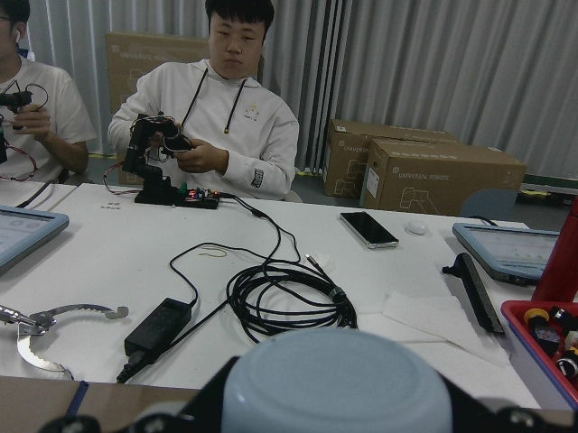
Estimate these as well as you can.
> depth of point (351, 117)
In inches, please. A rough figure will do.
123 in.
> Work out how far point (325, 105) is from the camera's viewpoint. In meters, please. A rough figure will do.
3.05 m.
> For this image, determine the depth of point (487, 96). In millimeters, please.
3144 mm.
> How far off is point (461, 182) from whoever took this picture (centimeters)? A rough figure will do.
255 cm.
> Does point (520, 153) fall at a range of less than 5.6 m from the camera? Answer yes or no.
Yes.
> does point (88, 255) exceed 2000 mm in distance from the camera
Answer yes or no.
No.
